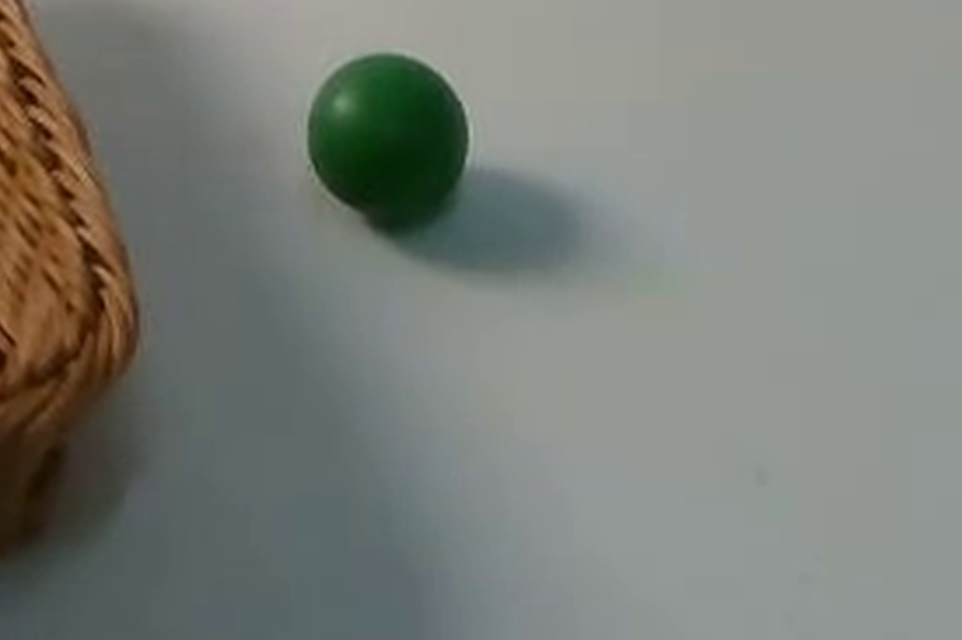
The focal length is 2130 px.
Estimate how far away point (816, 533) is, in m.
0.514
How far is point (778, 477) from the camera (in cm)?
52.6
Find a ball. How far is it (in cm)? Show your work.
Pixel: (386, 110)
Edge pixels: (330, 78), (449, 197)
Size in pixels = √((449 - 330)² + (197 - 78)²) = 168 px
True size ≈ 4.4 cm
Depth = focal length · true size / size in pixels = 2130 · 4.4 / 168 = 55.8 cm
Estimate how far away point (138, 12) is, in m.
0.648
